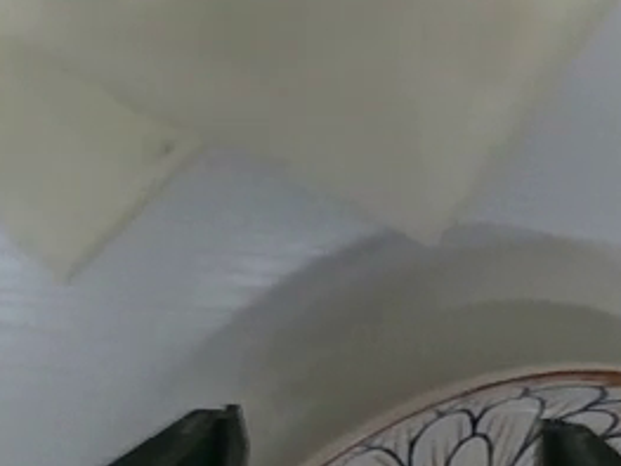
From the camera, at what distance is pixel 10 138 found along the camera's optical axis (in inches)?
8.21

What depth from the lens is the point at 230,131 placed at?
0.220 meters

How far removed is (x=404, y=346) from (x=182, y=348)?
0.062 metres

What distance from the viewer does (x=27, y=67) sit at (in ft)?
0.669

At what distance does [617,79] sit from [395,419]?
108mm

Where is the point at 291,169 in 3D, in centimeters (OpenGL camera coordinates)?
(-0.4, 1.5, -22.8)

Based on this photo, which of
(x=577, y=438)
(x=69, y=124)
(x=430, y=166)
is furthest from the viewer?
(x=430, y=166)

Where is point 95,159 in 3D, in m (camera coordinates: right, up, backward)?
(-0.047, 0.016, -0.215)

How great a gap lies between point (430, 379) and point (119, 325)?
3.58 inches

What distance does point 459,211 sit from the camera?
236mm

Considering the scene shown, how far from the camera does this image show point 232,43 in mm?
212

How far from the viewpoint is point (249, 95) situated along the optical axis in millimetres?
218

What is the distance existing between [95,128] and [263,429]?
9.7cm

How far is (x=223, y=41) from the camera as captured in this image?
21.2 centimetres

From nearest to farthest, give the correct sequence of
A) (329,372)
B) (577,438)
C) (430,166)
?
(577,438) → (430,166) → (329,372)

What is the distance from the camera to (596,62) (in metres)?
0.242

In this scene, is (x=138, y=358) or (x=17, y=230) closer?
(x=17, y=230)

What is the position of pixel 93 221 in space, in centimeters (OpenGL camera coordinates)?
(-4.9, 0.2, -22.1)

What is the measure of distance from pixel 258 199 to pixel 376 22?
5.0 centimetres

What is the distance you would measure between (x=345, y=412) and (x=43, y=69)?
12.3 centimetres

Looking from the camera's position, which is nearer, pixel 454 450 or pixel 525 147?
pixel 525 147

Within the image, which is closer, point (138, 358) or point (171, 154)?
point (171, 154)

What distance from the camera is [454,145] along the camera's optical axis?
231 mm
